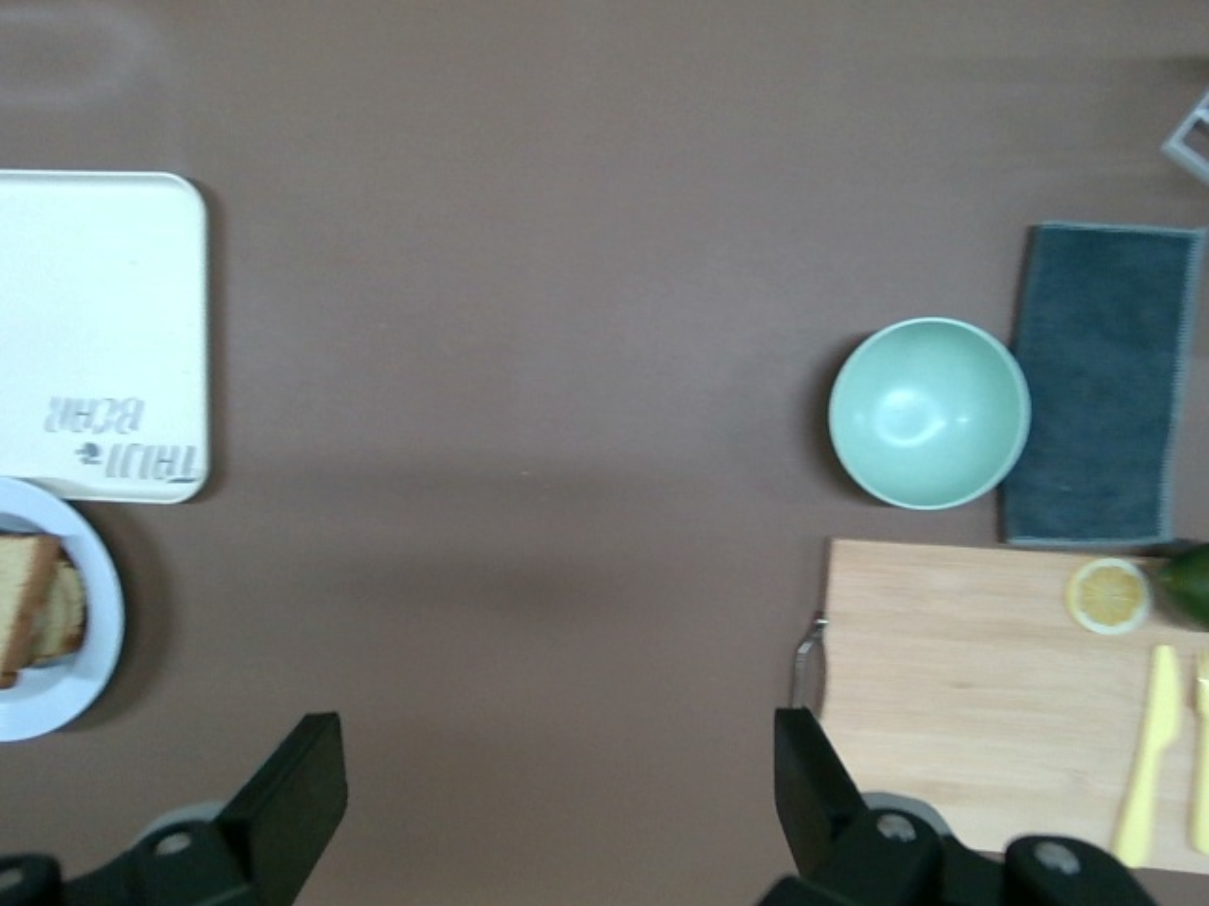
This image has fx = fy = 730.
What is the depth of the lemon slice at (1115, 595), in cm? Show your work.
Physical span ≈ 6.0 cm
Opposite edges: (1066, 595), (1149, 595)
Span in pixels = 1149 - 1066 = 83 px
Depth = focal length × physical span / span in pixels = 730 × 6.0 / 83 = 52.8 cm
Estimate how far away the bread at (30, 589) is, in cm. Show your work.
Physical span ≈ 9.9 cm
Opposite edges: (30, 535), (30, 657)
Span in pixels = 657 - 535 = 122 px
Depth = focal length × physical span / span in pixels = 730 × 9.9 / 122 = 59.2 cm
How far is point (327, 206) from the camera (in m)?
0.578
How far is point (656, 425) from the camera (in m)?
0.570
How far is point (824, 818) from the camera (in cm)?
11.4
